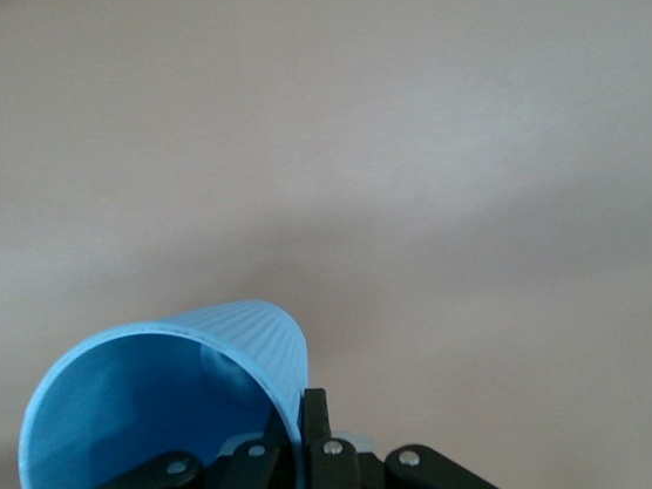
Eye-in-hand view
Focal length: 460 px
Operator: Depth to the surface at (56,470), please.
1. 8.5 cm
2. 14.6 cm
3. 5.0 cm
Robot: 2.
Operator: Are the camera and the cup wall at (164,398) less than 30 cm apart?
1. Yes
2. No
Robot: 1.
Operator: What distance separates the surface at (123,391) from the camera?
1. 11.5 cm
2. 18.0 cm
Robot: 2.
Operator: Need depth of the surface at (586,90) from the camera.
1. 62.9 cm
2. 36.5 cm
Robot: 2.
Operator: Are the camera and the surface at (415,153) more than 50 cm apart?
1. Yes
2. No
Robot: 2.
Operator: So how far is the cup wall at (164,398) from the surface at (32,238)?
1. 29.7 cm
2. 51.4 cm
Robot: 1.
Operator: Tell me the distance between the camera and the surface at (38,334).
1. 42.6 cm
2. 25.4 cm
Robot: 1.
